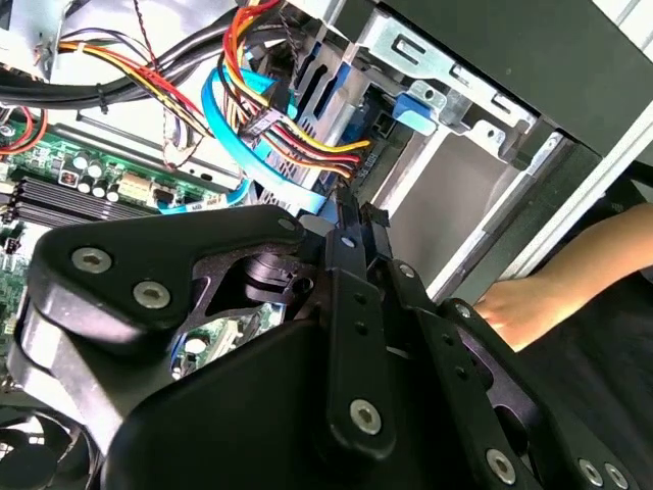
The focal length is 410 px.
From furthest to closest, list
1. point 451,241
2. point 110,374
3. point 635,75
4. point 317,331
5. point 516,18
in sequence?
point 451,241 > point 635,75 > point 516,18 > point 317,331 > point 110,374

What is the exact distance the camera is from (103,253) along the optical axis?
0.072 meters

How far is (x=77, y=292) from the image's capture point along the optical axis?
0.064m

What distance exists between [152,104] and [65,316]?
0.807 feet

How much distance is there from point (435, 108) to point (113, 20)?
207mm

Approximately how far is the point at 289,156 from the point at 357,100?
3.7 cm

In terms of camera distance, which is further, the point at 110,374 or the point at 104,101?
the point at 104,101

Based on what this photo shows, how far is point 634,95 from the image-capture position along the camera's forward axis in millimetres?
159

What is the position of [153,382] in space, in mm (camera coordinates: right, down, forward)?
(-29, 23, 67)

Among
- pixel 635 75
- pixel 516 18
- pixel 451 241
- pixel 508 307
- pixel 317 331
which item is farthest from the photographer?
pixel 508 307

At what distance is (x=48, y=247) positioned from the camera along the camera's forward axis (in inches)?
2.66

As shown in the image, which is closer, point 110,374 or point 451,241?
point 110,374

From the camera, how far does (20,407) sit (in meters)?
0.328

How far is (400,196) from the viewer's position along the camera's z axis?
0.603 feet

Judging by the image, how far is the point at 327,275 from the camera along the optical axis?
0.330ft

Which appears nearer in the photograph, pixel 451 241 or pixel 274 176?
pixel 274 176

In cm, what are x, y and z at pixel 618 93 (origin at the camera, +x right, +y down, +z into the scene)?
(11.6, -5.9, 15.7)

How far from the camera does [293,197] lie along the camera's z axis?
14.8cm

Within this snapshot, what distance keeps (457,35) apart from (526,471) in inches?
4.87

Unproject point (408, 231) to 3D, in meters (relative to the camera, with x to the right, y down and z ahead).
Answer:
(0.056, -0.008, 0.269)

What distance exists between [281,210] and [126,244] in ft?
0.156

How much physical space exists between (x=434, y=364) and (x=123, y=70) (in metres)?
0.202

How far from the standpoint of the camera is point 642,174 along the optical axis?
0.878 m
